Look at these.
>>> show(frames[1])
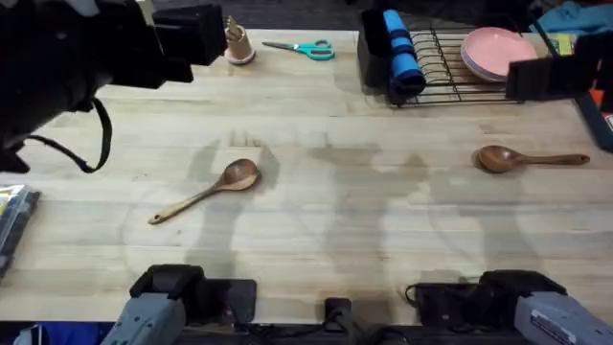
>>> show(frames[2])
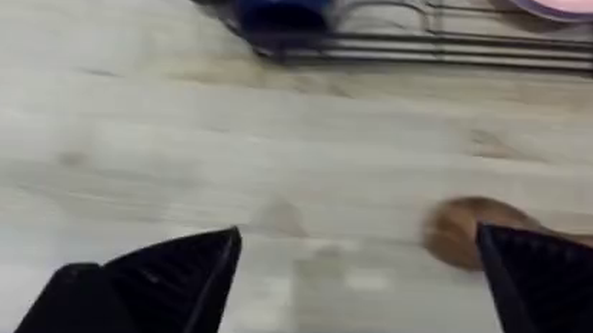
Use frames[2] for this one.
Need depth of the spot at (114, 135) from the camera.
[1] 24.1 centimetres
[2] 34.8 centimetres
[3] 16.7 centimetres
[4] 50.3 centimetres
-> [4] 50.3 centimetres
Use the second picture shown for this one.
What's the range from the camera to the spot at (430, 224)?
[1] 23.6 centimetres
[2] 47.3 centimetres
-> [2] 47.3 centimetres
